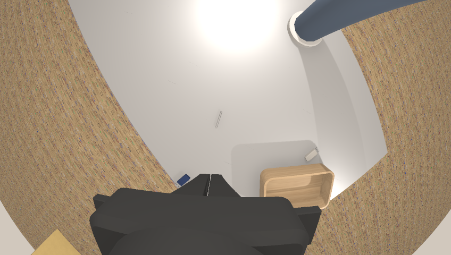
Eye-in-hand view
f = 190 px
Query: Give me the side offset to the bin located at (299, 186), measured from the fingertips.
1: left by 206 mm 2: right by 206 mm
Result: 2
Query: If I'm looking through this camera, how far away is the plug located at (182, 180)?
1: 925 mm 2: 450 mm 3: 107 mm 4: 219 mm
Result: 2
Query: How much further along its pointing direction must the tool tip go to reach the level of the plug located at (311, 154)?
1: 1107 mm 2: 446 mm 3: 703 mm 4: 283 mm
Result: 4
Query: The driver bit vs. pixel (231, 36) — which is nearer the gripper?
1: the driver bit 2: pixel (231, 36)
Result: 1
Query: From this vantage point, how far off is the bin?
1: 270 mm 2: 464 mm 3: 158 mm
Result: 2
